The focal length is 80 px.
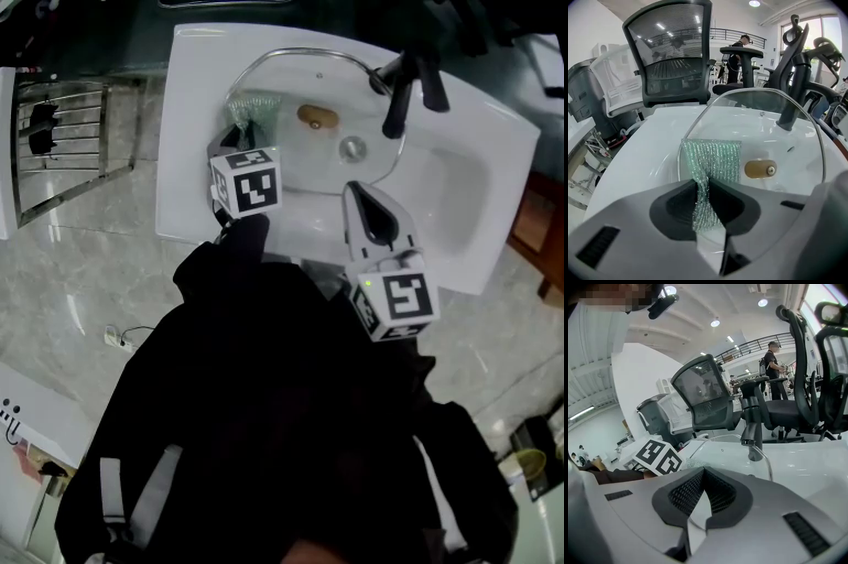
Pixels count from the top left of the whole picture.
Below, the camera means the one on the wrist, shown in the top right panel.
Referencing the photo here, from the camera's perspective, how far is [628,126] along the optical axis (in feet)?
2.54

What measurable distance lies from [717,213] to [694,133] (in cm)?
12.7

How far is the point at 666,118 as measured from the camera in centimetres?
17.3

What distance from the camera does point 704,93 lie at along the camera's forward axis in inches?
18.01

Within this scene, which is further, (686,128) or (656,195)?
(686,128)

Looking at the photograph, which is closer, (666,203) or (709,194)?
(666,203)

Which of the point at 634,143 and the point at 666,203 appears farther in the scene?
the point at 634,143

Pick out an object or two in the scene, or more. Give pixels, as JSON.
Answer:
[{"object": "green mesh scrubbing cloth", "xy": [713, 159]}]

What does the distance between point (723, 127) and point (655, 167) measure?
5.23 inches

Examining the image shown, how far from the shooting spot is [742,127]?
0.526 ft

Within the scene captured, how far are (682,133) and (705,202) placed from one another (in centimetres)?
11.4

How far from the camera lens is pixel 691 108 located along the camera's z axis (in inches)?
7.99

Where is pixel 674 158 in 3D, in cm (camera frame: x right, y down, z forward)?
(-4.6, 2.7, 10.8)

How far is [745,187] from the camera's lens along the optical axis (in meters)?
0.08

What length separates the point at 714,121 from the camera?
168 mm

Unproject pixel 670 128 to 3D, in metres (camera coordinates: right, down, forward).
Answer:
(-0.071, -0.022, 0.148)

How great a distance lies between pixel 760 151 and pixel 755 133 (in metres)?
0.04

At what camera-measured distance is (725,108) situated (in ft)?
0.68
